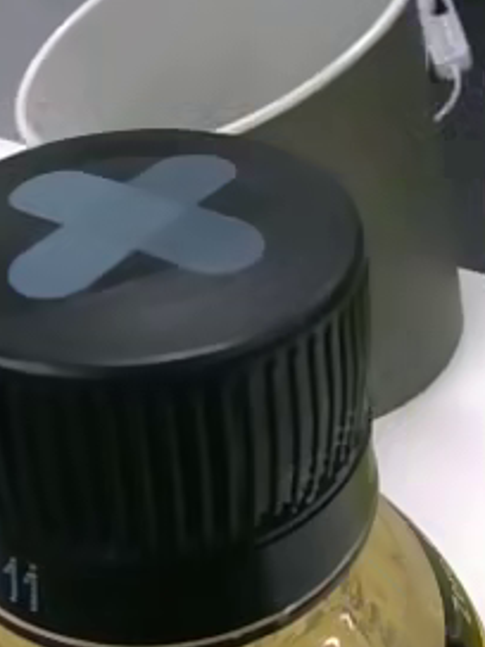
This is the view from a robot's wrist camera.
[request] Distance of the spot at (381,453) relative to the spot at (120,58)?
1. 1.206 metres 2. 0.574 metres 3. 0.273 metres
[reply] 3
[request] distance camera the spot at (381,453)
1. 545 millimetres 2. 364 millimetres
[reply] 1
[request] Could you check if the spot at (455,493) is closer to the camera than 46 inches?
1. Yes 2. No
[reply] 1
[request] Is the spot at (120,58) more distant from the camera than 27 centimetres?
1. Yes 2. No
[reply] 1
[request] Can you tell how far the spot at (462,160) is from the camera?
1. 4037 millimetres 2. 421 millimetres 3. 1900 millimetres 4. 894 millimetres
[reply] 3
